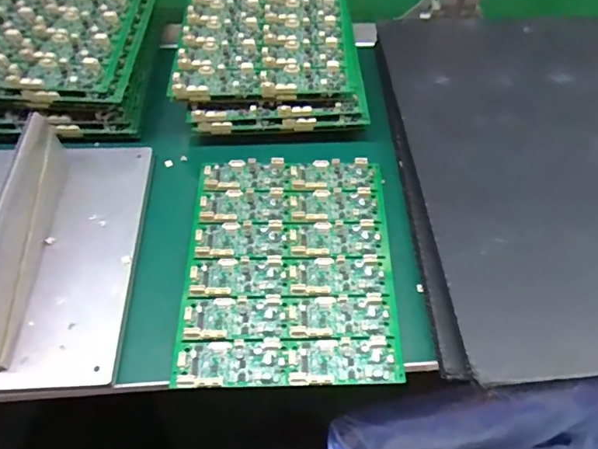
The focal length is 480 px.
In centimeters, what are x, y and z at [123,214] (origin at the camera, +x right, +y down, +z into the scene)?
(-13.8, -0.7, 38.5)

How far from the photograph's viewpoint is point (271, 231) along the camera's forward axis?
0.378 metres

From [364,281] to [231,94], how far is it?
189mm

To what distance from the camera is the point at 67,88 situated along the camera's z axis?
39.0 cm

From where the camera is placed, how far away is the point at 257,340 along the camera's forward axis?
1.080ft

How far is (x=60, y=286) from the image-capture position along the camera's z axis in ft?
1.167

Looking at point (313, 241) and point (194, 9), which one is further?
point (194, 9)

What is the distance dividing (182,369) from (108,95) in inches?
9.17

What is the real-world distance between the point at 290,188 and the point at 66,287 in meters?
0.183

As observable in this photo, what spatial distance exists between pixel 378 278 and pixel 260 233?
0.324 ft

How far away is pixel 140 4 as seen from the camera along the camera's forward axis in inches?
17.86

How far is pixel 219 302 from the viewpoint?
34.5 centimetres

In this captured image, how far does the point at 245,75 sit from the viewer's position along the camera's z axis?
40.1 centimetres

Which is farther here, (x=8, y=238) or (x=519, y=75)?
(x=519, y=75)

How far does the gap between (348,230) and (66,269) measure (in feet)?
0.701

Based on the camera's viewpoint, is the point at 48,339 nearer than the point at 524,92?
Yes

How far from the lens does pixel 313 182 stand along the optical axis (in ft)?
1.315

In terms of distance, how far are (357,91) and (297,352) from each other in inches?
8.95

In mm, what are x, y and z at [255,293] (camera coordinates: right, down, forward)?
(-31, 50, 350)

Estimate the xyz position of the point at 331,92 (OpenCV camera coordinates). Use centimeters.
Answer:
(2.7, -10.9, 39.6)

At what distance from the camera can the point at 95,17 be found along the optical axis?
0.431 meters
